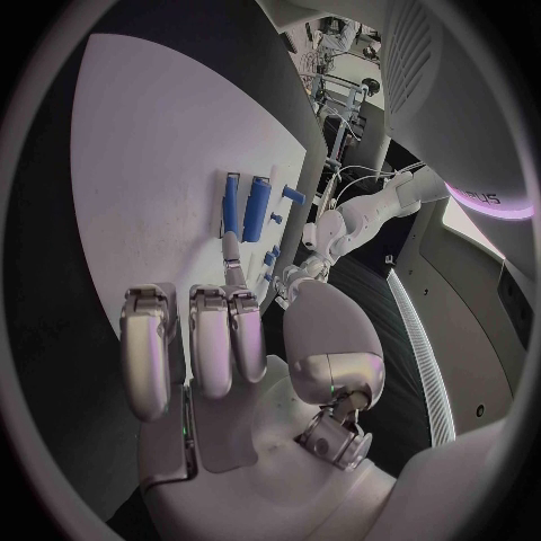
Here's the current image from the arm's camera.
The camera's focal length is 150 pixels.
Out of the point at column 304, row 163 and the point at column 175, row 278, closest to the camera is the point at column 175, row 278.
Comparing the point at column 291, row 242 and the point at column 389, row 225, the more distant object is the point at column 389, row 225.
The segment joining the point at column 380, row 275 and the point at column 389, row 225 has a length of 76.7cm.
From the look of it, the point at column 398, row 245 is 222.2cm from the camera.
